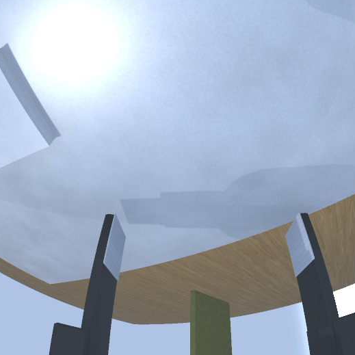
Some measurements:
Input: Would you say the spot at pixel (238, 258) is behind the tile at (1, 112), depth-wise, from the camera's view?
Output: Yep
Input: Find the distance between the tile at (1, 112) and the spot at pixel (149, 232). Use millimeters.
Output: 108 millimeters
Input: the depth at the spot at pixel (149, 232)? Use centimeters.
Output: 14.0 centimeters
